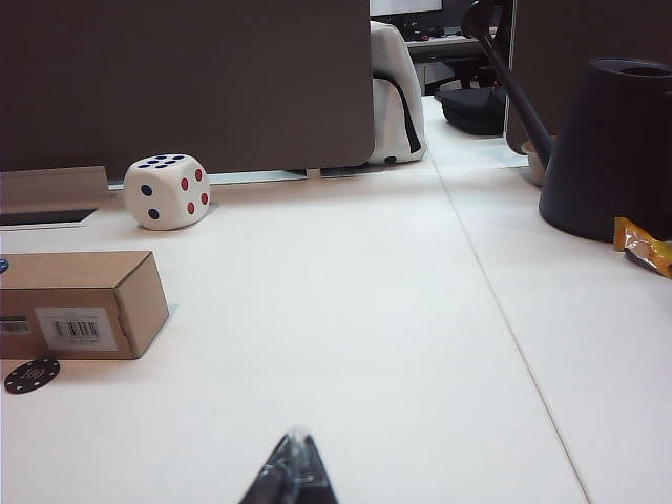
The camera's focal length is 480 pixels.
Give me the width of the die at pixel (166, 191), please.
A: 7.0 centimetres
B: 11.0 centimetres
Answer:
B
